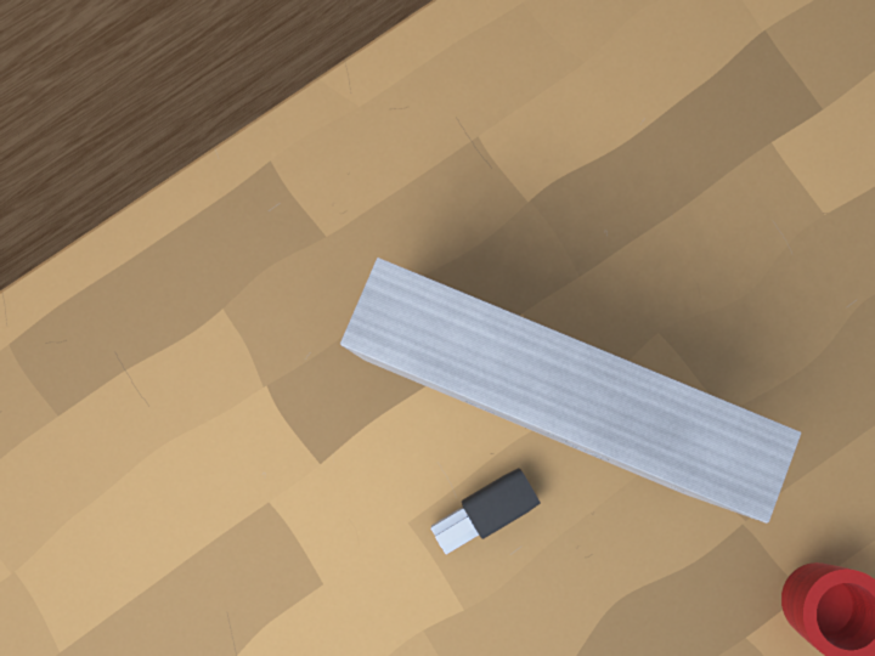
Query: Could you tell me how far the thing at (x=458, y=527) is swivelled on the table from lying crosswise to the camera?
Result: 30 deg
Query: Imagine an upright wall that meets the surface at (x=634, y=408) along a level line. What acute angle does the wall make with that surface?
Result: 90 deg
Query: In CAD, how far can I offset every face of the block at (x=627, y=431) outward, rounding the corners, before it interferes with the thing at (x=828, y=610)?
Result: 50 millimeters
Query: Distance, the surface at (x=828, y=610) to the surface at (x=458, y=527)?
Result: 148 millimeters
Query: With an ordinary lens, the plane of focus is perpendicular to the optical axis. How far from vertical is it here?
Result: 84 deg
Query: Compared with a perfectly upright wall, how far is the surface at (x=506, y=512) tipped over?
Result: 89 deg
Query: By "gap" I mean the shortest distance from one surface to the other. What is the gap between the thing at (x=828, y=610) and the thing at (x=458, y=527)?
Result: 102 millimeters
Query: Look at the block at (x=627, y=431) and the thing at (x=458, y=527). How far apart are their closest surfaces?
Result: 16 millimeters
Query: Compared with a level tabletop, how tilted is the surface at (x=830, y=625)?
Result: 1 deg
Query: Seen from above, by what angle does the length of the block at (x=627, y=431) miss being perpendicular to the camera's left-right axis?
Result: 69 deg
